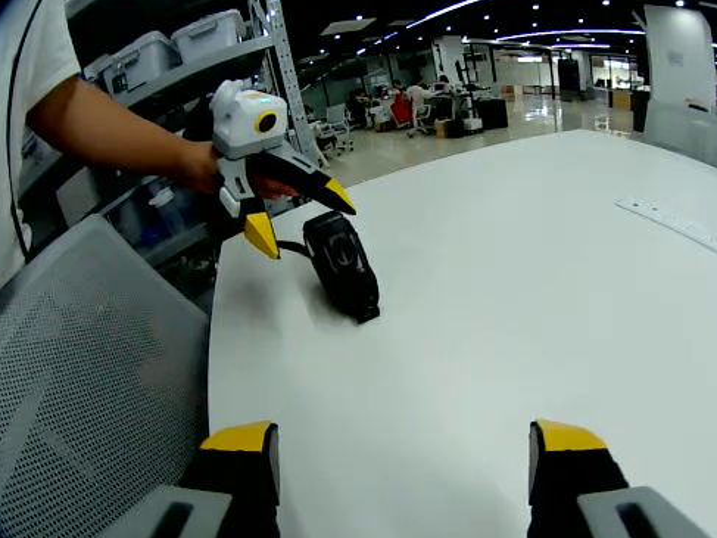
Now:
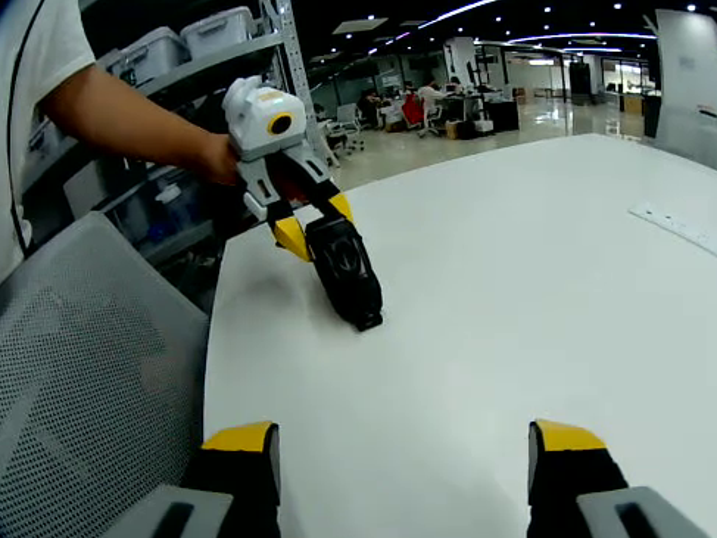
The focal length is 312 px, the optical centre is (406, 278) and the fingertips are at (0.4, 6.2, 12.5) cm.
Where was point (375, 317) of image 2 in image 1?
[373, 309]
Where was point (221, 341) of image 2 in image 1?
[221, 340]
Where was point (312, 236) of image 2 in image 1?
[311, 233]
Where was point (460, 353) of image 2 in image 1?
[454, 345]
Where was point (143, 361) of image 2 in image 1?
[145, 362]
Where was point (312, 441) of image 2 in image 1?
[310, 440]
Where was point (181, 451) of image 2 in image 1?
[186, 449]
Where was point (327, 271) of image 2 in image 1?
[325, 267]
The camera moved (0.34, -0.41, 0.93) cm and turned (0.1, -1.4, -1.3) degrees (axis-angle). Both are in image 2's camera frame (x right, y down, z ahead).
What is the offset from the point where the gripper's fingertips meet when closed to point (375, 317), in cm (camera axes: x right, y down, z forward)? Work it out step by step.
Same point in image 1: (373, 309)
Lens distortion: small
Corrected for the turn = (373, 309) rotated by (-0.1, 1.4, 1.3) degrees = (380, 309)
Parallax in y = 309 - 317 = -8 px, too small to triangulate
Depth ~ 27.1 cm
Right of the camera = (x - centre x) * depth / focal length = (375 - 406) * 27.1 / 312 = -2.7 cm
Down from the camera = (y - centre y) * depth / focal length = (317 - 278) * 27.1 / 312 = 3.4 cm
Offset = (right, down, depth) - fingertips = (-2.7, 3.4, 27.1) - (0.4, 6.2, 12.5) = (-3.1, -2.8, 14.6) cm
Is that point where the fingertips would close? no
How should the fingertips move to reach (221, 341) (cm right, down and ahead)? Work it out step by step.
Same point in image 1: (221, 340)
Lens distortion: too large to triangulate
Depth ~ 29.3 cm
Right of the camera ~ -20.1 cm
Down from the camera ~ 6.8 cm
Offset = (right, down, depth) - fingertips = (-20.1, 6.8, 29.3) - (0.4, 6.2, 12.5) = (-20.5, 0.6, 16.8) cm
Is that point where the fingertips would close? no
